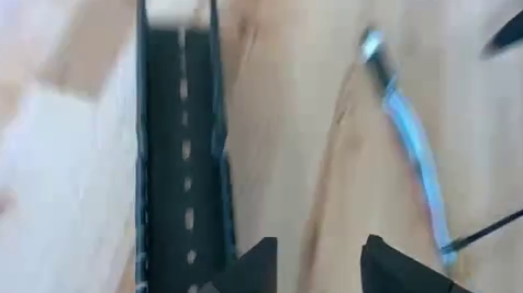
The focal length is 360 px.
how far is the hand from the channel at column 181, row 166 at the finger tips 16.4 cm
